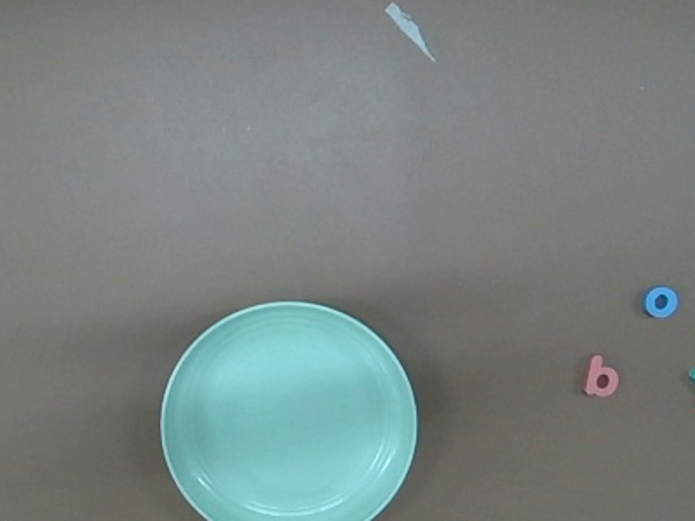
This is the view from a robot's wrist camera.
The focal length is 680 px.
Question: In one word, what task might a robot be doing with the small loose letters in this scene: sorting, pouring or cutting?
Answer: Sorting

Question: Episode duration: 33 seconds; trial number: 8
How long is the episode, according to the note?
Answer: 33 seconds

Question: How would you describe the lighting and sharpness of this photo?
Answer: The lighting is dim and somewhat uneven, and the image is slightly soft.

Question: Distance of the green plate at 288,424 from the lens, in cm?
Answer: 53.5

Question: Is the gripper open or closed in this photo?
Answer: Can't tell; no gripper is visible

